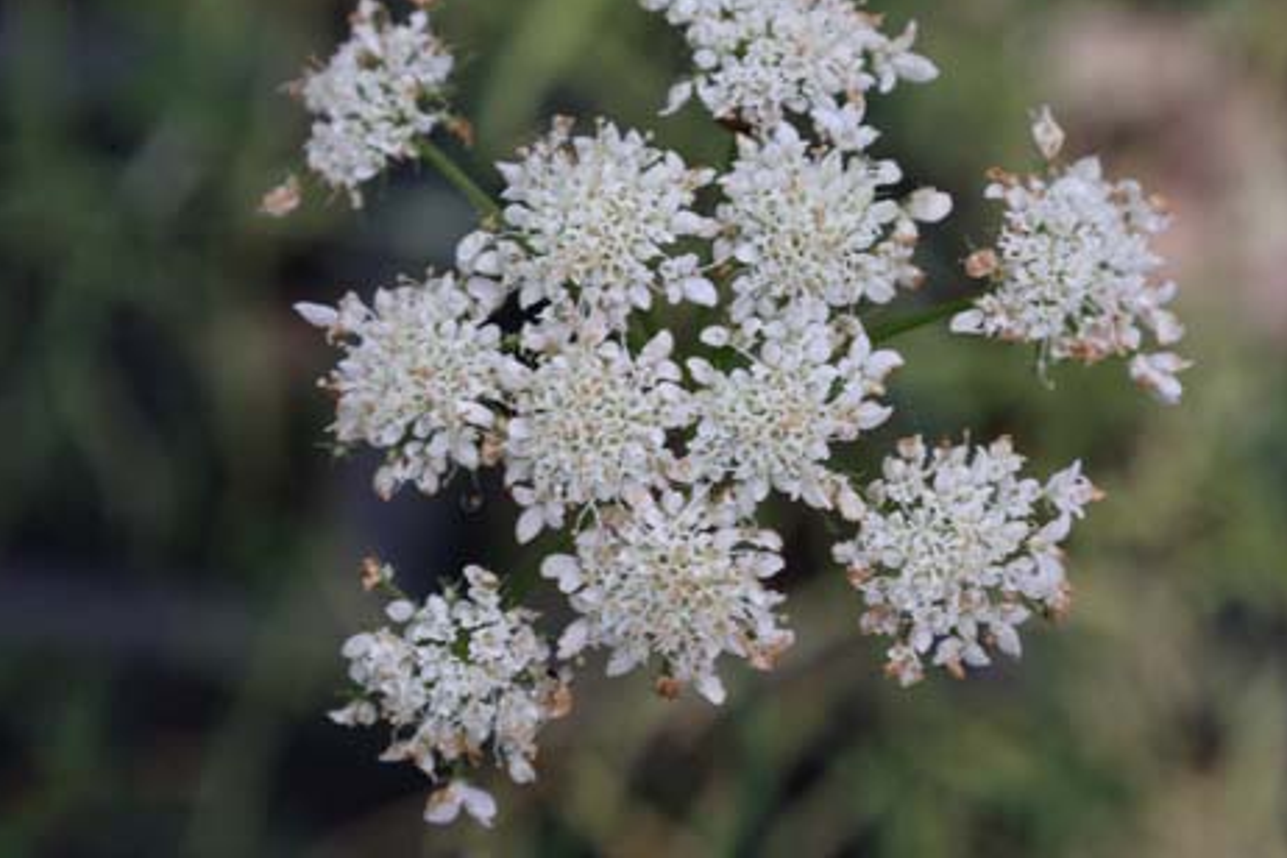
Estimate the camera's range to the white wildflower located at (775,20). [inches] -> It's 6.3 in away.
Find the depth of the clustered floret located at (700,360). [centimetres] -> About 15.8 cm.
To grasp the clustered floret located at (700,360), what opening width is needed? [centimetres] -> It measures about 5.3 cm.
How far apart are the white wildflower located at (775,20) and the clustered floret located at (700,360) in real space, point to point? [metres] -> It's about 0.022 m.
